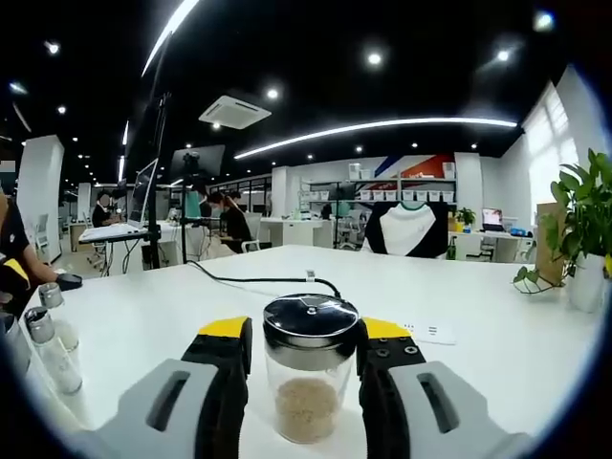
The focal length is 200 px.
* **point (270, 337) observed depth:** 0.1 m
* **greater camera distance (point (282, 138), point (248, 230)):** point (282, 138)
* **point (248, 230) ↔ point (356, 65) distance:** 2.6 m
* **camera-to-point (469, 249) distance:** 1.8 m
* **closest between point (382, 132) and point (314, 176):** point (382, 132)
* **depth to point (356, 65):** 1.9 m
